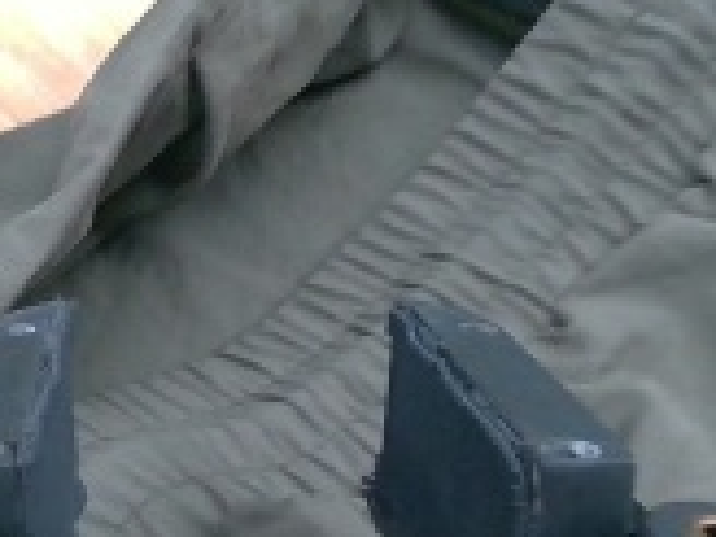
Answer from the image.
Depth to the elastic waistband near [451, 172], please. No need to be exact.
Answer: 23 centimetres.
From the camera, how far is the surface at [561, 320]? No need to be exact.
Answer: 21 centimetres.
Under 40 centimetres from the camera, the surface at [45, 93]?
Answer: Yes.
